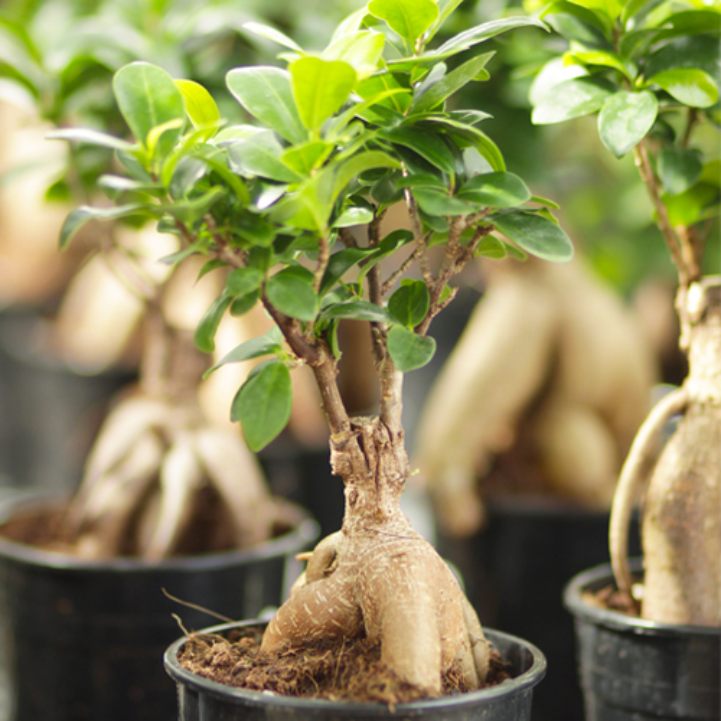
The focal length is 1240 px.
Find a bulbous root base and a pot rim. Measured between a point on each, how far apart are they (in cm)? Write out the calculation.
Bulbous root base: at (387, 607), depth: about 37.1 cm
Pot rim: at (351, 707), depth: about 34.3 cm
Difference across the image: about 2.4 cm
Depth difference = 37.1 - 34.3 = 2.8 cm
Total distance = sqrt(difference across the image^2 + depth difference^2) = sqrt(2.4^2 + 2.8^2) = 3.7 cm
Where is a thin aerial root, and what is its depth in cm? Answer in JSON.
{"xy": [638, 479], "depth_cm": 47.2}
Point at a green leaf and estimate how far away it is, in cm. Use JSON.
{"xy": [483, 35], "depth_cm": 38.1}
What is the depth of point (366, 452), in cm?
39.9
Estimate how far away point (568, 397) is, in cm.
70.5
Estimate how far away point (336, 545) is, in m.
0.41
